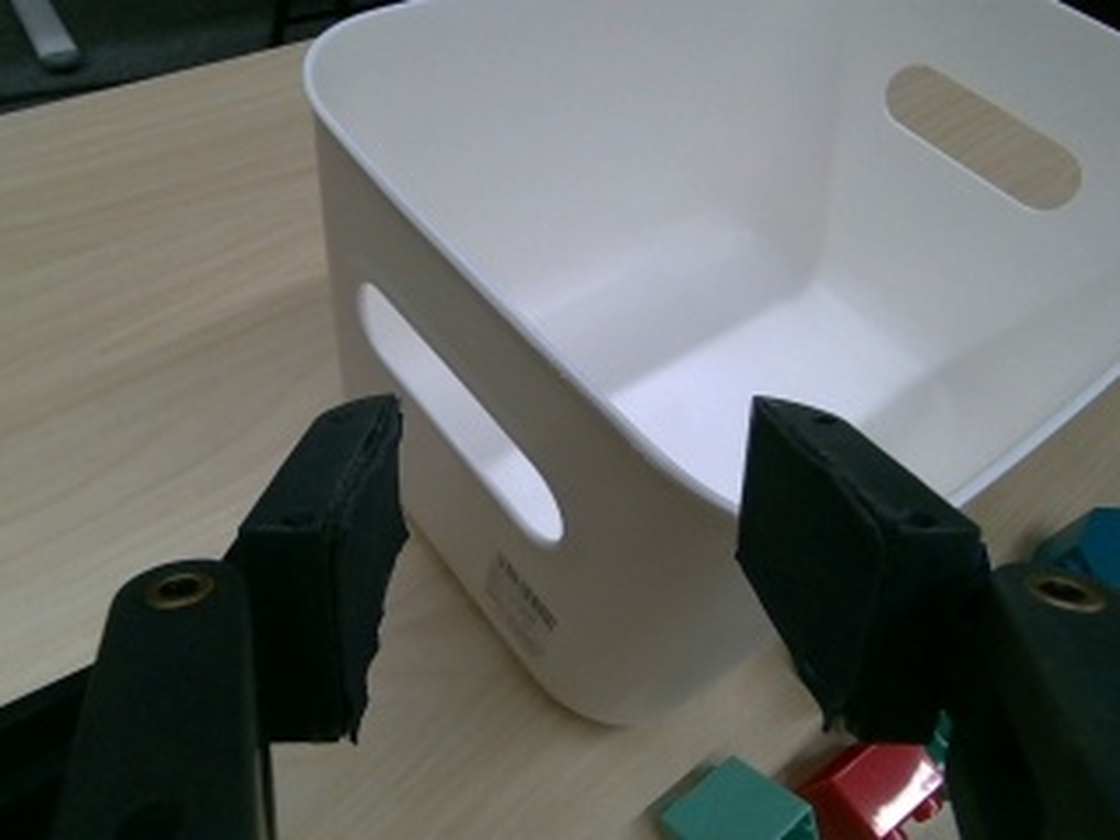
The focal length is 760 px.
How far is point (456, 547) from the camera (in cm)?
23.7
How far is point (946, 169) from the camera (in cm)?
30.6
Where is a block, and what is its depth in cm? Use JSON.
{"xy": [740, 806], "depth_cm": 21.4}
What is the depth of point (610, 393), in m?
0.320
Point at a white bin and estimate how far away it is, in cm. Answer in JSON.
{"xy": [652, 229], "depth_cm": 36.2}
